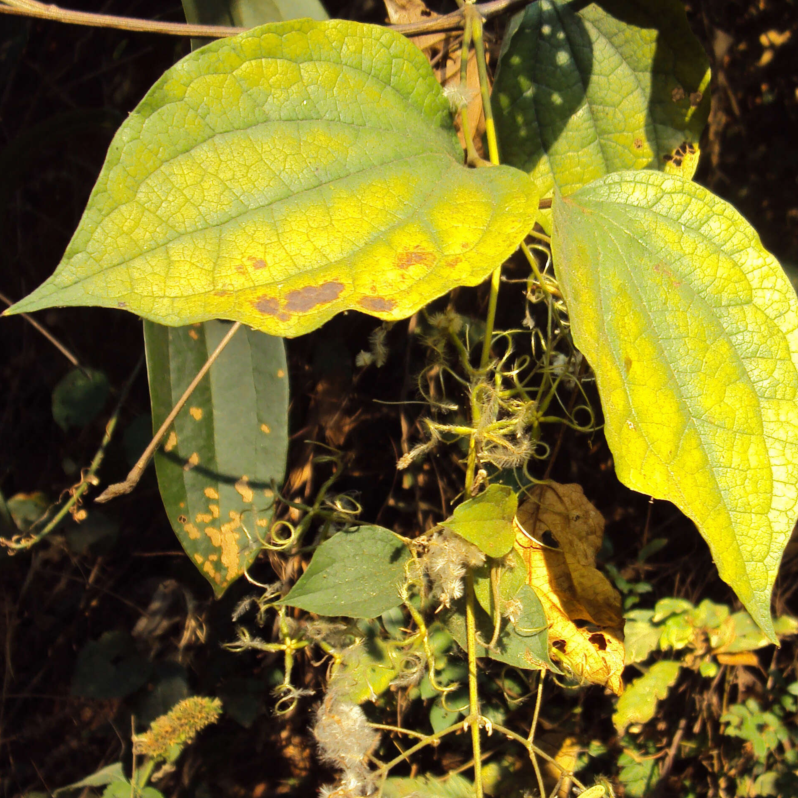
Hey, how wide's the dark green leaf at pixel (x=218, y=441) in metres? 0.029
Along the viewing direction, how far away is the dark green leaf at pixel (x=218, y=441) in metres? 0.226
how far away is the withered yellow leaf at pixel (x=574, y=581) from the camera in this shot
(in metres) 0.200
